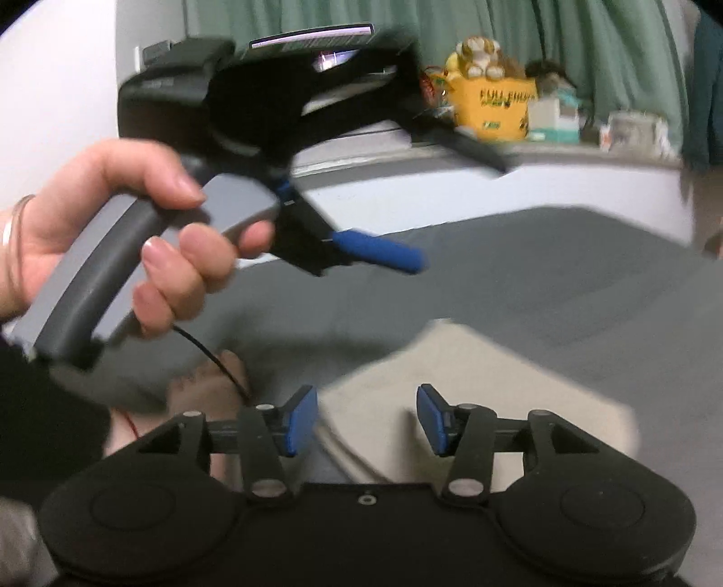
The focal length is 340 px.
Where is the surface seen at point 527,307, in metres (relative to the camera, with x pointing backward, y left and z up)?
(-0.357, -0.180, 0.011)

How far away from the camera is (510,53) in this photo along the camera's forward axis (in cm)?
110.3

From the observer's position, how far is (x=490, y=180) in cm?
64.3

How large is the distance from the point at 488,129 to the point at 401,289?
929 millimetres

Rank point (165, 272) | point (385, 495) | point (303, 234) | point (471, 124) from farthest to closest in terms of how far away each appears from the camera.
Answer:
point (471, 124)
point (303, 234)
point (165, 272)
point (385, 495)

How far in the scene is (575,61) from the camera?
3.342ft

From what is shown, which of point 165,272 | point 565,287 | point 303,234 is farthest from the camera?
point 565,287

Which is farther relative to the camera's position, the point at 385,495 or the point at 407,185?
the point at 407,185

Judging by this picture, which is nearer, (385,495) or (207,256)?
(385,495)

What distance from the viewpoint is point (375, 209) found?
60.5 cm

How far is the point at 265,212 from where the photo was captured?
0.14 meters

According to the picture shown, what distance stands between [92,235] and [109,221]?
1.0cm

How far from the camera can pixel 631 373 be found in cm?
23.7

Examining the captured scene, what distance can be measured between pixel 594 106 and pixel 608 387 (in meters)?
1.53

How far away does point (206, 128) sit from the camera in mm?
123

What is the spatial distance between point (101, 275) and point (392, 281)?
14.68 inches

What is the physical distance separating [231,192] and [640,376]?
341mm

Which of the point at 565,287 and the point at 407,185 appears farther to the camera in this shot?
the point at 407,185

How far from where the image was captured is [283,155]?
140 millimetres

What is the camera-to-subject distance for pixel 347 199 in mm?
581

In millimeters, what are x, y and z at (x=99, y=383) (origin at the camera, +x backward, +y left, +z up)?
(-323, 340, -83)

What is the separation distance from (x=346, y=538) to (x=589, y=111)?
1730 mm

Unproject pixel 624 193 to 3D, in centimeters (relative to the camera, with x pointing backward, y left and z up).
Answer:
(-79.4, -80.8, 39.3)
